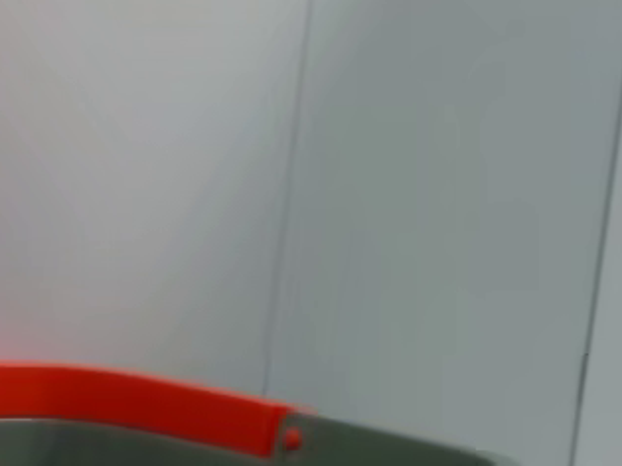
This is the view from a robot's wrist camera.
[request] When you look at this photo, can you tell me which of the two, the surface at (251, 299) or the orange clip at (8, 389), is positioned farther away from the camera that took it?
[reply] The surface at (251, 299)
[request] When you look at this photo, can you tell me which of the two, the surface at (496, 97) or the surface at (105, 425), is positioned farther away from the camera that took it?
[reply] The surface at (496, 97)
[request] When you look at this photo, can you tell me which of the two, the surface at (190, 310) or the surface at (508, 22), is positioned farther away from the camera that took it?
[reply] The surface at (508, 22)
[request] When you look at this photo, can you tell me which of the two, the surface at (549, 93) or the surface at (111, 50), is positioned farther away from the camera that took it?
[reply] The surface at (549, 93)
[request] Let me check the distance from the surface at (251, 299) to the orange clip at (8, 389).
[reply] Roughly 166 millimeters
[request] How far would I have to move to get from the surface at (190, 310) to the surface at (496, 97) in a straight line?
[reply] Roughly 311 millimeters
